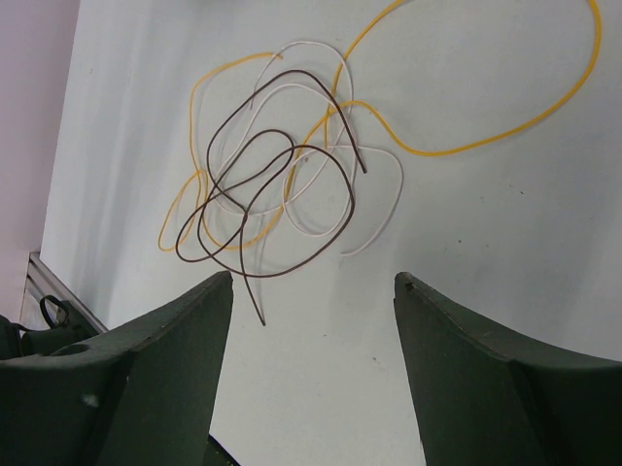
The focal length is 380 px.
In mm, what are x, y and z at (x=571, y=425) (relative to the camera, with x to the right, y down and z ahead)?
(35, 26, 51)

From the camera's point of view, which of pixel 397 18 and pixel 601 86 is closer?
pixel 601 86

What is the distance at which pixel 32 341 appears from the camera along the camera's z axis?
450 mm

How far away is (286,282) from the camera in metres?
0.28

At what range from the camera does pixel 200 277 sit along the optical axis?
35.4cm

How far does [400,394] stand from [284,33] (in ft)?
0.92

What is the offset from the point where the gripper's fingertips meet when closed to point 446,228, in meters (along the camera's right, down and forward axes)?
(0.074, -0.021, 0.062)

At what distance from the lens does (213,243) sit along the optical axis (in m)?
0.34

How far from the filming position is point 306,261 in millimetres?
274

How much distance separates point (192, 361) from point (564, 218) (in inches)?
6.78

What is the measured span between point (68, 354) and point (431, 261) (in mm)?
184

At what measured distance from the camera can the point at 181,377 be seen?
0.09 m

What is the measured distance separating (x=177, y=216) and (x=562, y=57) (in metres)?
0.34

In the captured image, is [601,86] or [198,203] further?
[198,203]

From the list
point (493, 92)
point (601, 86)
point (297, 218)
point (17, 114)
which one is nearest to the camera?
point (601, 86)

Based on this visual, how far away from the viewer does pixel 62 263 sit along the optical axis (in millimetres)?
591

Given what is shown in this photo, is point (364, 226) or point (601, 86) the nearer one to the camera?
point (601, 86)

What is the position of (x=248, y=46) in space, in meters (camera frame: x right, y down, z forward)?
(-0.059, -0.167, 0.332)

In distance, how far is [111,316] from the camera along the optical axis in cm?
46.9

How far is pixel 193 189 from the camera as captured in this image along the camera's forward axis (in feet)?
1.21

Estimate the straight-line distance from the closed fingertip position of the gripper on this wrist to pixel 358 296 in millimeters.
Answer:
102

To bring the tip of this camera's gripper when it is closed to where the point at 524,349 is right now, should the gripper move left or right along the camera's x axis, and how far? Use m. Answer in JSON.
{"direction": "right", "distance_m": 0.042}

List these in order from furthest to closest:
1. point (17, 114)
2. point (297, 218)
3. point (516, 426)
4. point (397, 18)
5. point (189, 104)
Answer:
point (17, 114) > point (189, 104) > point (297, 218) > point (397, 18) > point (516, 426)

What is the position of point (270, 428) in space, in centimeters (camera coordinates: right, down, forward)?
(-3.4, 14.7, 28.7)

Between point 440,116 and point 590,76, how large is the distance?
2.78 inches

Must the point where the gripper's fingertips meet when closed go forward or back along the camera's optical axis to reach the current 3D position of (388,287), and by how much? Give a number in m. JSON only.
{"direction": "forward", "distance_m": 0.083}

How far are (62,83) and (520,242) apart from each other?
0.77 m
